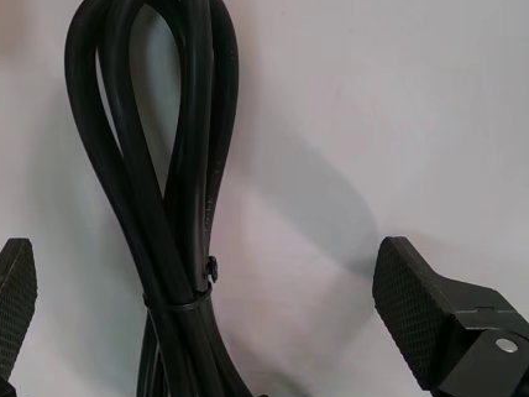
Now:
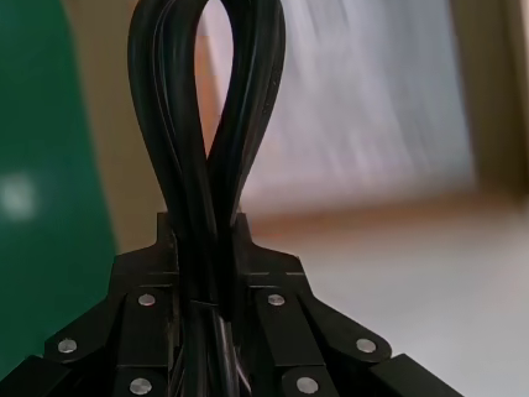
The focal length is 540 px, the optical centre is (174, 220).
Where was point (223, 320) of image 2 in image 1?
moved
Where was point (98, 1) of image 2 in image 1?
out of view
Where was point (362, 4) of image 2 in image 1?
out of view
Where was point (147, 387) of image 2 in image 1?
on the gripper
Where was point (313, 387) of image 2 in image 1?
on the gripper
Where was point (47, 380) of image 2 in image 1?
on the gripper
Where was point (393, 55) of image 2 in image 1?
out of view
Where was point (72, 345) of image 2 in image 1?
on the gripper
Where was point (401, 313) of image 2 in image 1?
out of view
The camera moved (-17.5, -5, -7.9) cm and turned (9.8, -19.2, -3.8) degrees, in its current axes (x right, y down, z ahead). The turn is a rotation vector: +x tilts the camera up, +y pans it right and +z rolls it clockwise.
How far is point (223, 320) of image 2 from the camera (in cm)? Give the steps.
Match in image 1: it moved, so can't triangulate
Depth by eye ≈ 14.9 cm
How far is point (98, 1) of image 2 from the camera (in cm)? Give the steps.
Match in image 1: out of view, so can't triangulate
Depth by eye ≈ 37.7 cm
